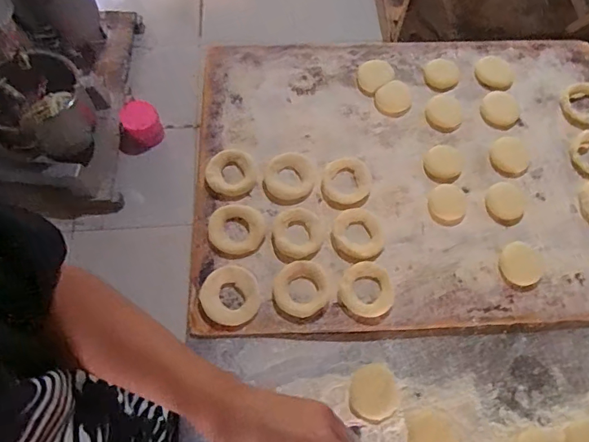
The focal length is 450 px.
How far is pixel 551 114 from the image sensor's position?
0.64m

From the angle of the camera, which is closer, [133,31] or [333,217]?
[333,217]

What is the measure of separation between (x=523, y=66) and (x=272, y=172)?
0.42 m

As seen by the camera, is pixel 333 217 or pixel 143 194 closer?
pixel 333 217

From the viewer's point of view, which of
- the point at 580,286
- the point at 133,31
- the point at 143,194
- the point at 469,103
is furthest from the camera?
the point at 133,31

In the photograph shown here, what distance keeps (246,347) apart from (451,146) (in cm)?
38.2

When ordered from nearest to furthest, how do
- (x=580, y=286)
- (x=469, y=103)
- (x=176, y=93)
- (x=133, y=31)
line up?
(x=580, y=286)
(x=469, y=103)
(x=133, y=31)
(x=176, y=93)

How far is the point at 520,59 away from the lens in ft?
2.21

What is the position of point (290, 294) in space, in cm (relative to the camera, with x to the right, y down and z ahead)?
(-0.4, 8.8, 53.5)

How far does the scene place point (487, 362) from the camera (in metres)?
0.52

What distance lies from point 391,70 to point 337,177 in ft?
0.65

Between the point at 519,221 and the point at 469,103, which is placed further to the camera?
the point at 469,103

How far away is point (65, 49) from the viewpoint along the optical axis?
154.3cm

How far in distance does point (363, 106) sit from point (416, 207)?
6.82 inches

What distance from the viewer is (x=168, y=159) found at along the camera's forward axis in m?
1.66

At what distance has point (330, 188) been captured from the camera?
593 millimetres

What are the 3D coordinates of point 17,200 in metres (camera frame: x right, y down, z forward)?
(-0.872, -0.065, 1.462)

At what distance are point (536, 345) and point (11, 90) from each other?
1545 mm

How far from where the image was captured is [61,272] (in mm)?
414

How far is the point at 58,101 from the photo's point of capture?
1.38 m

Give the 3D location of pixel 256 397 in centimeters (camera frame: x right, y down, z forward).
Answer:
(-3.0, 14.0, 35.8)

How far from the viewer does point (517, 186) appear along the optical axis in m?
0.59

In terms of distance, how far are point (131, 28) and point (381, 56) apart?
5.022 feet
